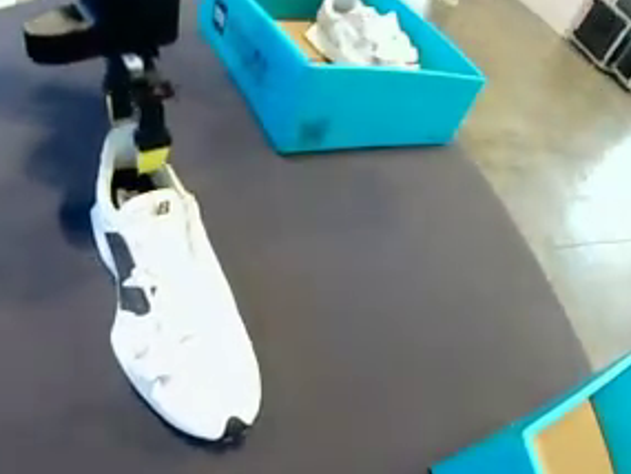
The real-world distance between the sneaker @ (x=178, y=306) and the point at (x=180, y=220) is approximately 76 millimeters.
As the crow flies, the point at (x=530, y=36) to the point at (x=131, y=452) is 4975 millimeters.
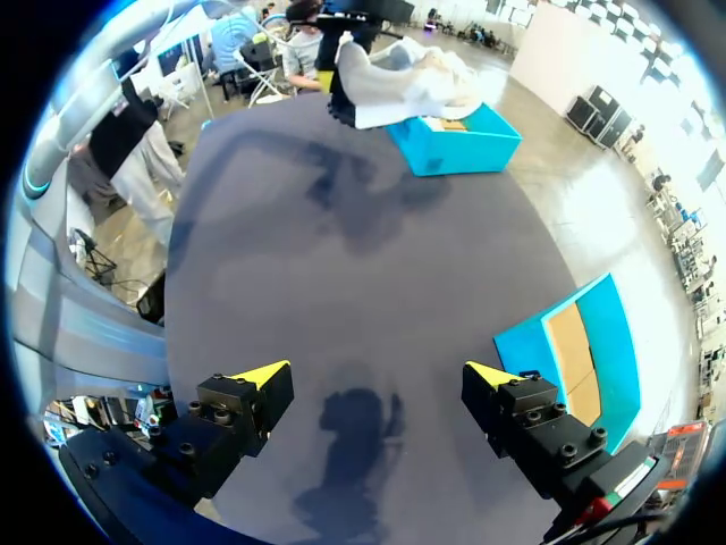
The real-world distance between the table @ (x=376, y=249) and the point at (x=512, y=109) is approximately 3903 millimeters.
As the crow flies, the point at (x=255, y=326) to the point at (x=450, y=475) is 444 millimeters.
